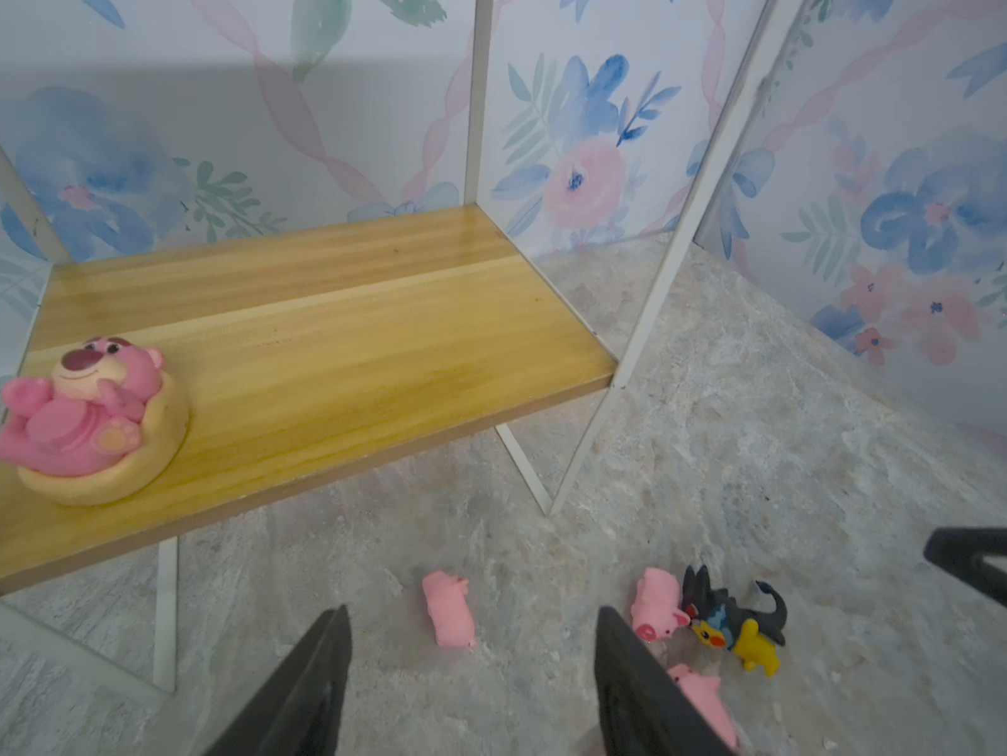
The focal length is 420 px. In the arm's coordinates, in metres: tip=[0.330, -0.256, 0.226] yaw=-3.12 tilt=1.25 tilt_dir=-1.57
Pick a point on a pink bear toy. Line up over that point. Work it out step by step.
Pink bear toy: pixel (707, 683)
Going straight down, the gripper lands at: (449, 754)
Gap right in the picture ≈ 0.158 m
Gap up in the picture ≈ 0.030 m
Picture right, in the arm's axes = (cos(yaw), sin(yaw)) = (cos(-3.12), sin(-3.12)) = (-1.000, -0.022)
Picture up, in the arm's axes = (-sin(yaw), cos(yaw)) = (0.022, -1.000)
Move = gap right × picture right + gap up × picture up = 0.158 × (-1.000, -0.022) + 0.030 × (0.022, -1.000) = (-0.157, -0.033) m
New position = tip + move = (0.330, -0.256) + (-0.157, -0.033) = (0.173, -0.289) m
Distance to move = √((-0.157)² + (-0.033)²) = 0.160 m
Lined up to begin with (within 0.02 m)? 0.160 ≥ 0.02, so no
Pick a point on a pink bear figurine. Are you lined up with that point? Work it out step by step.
Pink bear figurine: pixel (443, 586)
Going straight down, the gripper lands at: (449, 754)
Gap right in the picture ≈ -0.006 m
Gap up in the picture ≈ 0.079 m
Picture right, in the arm's axes = (cos(yaw), sin(yaw)) = (cos(-3.12), sin(-3.12)) = (-1.000, -0.022)
Picture up, in the arm's axes = (-sin(yaw), cos(yaw)) = (0.022, -1.000)
Move = gap right × picture right + gap up × picture up = -0.006 × (-1.000, -0.022) + 0.079 × (0.022, -1.000) = (0.008, -0.079) m
New position = tip + move = (0.330, -0.256) + (0.008, -0.079) = (0.338, -0.335) m
Distance to move = √(0.008² + (-0.079)²) = 0.079 m
Lined up (within 0.02 m)? 0.079 ≥ 0.02, so no
